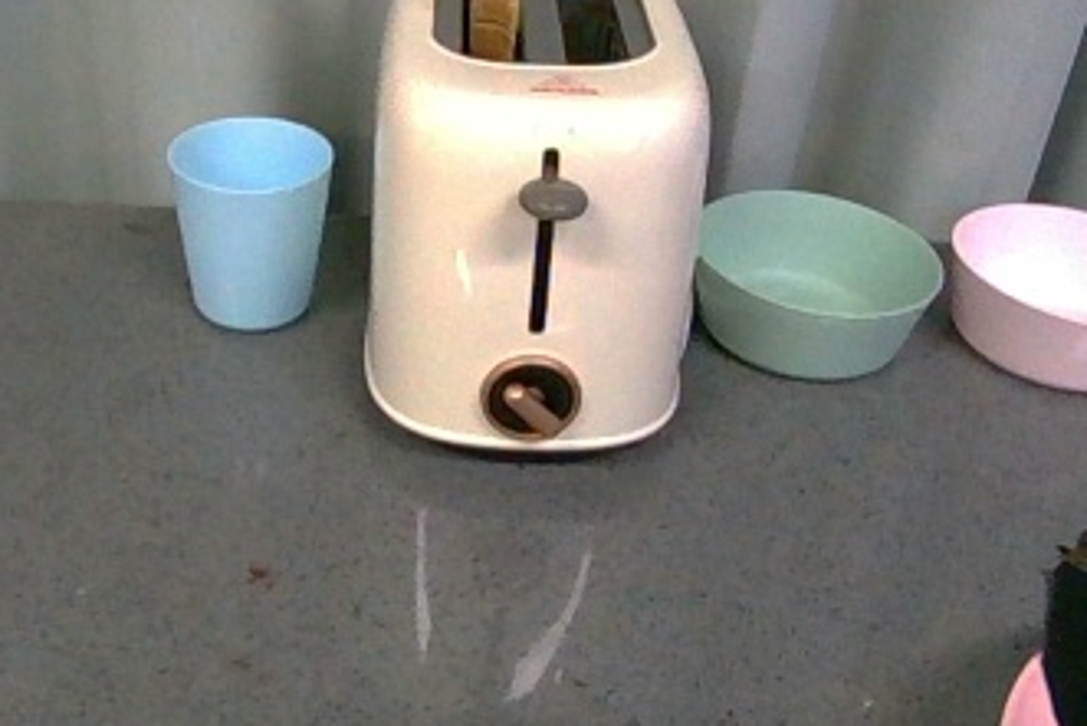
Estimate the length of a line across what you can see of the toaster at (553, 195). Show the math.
True size ~ 12.5 cm
Opposite edges: (376, 187), (700, 203)
Apparent size = sqrt((700 - 376)**2 + (203 - 187)**2) = 324 px
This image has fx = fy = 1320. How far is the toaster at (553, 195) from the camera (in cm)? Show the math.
Depth = focal length * true size / apparent size = 1320 * 12.5 / 324 = 50.9 cm
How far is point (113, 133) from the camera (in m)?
0.75
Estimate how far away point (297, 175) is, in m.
0.66
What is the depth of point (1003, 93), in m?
0.67
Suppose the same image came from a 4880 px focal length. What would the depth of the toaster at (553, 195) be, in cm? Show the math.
Depth = focal length * true size / apparent size = 4880 * 12.5 / 324 = 188.3 cm
